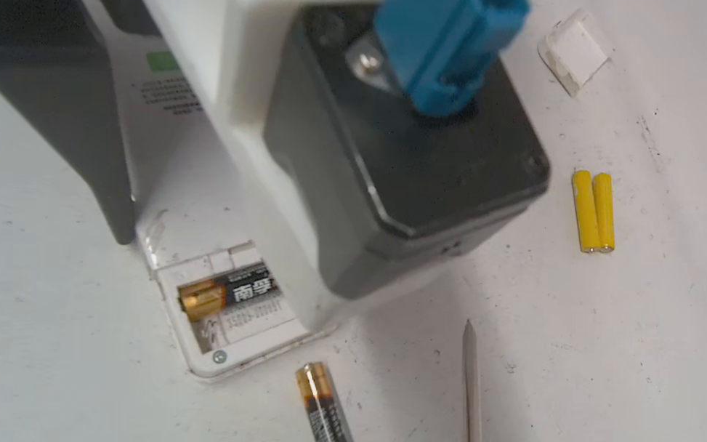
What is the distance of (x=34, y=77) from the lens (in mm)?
115

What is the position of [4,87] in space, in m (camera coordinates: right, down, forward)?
(-0.066, -0.024, 0.115)

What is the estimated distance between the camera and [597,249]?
0.825 feet

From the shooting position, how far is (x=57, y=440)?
0.520 ft

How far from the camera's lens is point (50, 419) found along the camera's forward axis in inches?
6.30

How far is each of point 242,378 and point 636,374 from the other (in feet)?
0.66

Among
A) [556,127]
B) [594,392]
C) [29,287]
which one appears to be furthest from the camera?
[556,127]

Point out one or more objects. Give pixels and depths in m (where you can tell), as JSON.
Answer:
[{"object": "screwdriver", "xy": [469, 430]}, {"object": "loose black battery", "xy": [329, 430], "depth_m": 0.178}]

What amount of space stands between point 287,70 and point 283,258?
3.1cm

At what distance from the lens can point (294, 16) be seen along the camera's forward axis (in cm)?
6.8

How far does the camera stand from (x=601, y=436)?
214 mm

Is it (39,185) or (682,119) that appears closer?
(39,185)

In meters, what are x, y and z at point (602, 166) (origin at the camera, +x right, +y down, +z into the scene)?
(0.157, -0.033, 0.283)

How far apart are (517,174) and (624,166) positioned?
0.886ft

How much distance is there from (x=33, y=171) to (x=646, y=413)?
0.919 feet

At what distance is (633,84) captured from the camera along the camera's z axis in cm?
32.4

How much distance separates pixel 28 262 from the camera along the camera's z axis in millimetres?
174
